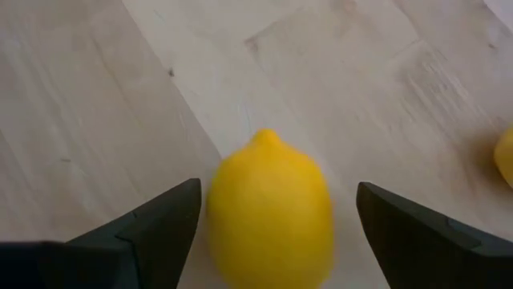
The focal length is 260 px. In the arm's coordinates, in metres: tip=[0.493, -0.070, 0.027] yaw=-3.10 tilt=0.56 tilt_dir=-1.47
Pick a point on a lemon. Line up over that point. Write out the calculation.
Lemon: pixel (272, 212)
Where the gripper would land: (283, 189)
Offset right in the image ~ -0.005 m
Offset up in the image ~ -0.009 m
Image right, in the arm's axes = (cos(yaw), sin(yaw)) = (cos(-3.10), sin(-3.10)) = (-0.999, -0.042)
Image up, in the arm's axes = (-sin(yaw), cos(yaw)) = (0.042, -0.999)
Move = offset right * image right + offset up * image up = -0.005 * (-0.999, -0.042) + (-0.009) * (0.042, -0.999) = (0.005, 0.009) m
Goal = tip + move = (0.493, -0.070) + (0.005, 0.009) = (0.498, -0.061) m
Length of the move = sqrt(0.005**2 + 0.009**2) = 0.010 m
Lined up before moving (within 0.02 m)? 0.010 < 0.02, so yes
